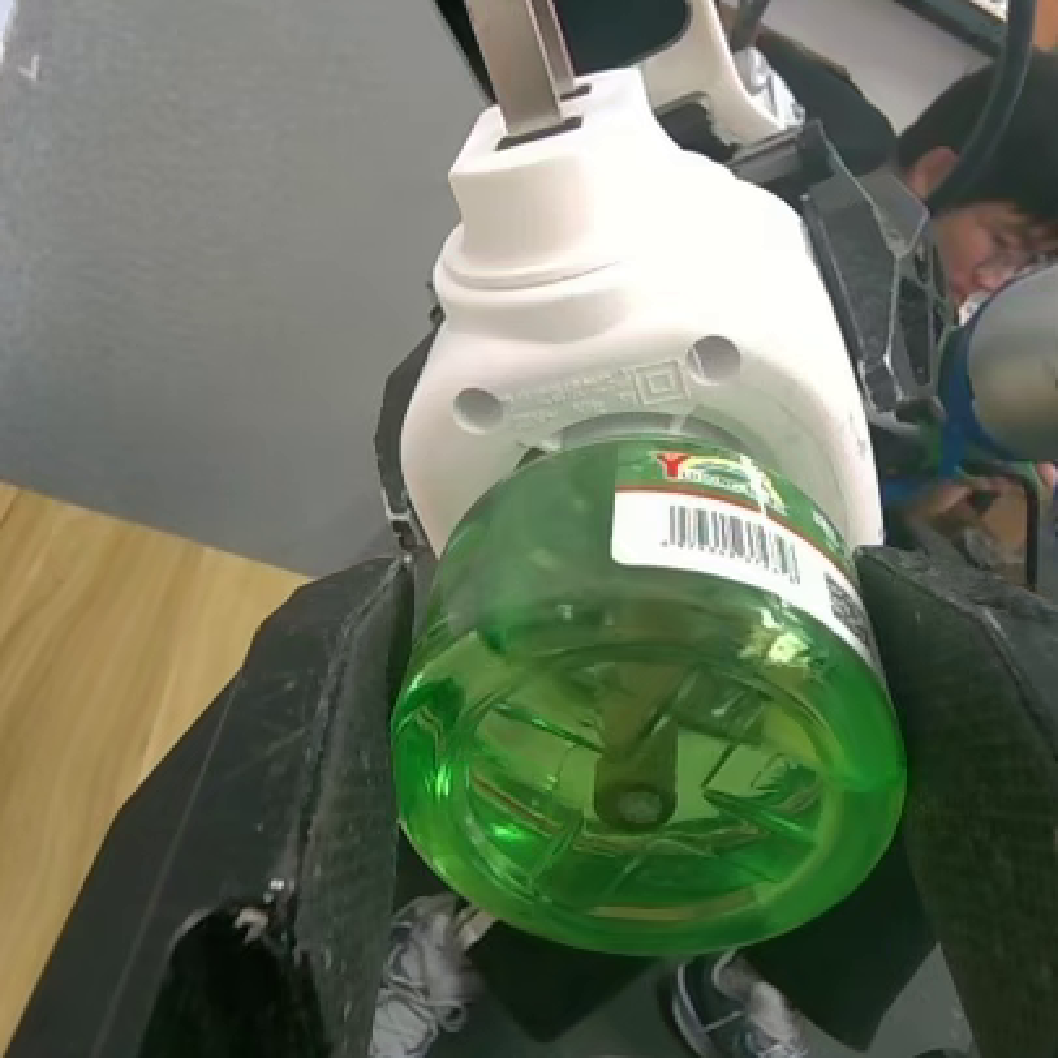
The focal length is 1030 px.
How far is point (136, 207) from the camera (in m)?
0.716
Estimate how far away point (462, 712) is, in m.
0.087
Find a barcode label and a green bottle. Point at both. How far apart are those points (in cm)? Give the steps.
Barcode label: at (660, 527), depth ≈ 8.7 cm
Green bottle: at (647, 736), depth ≈ 8.7 cm
Gap across the image ≈ 1.8 cm
Depth gap = 8.7 − 8.7 = 0.0 cm
Total distance = √(gap across the image² + depth gap²) = √(1.8² + 0.0²) = 1.8 cm
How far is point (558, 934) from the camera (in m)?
0.097
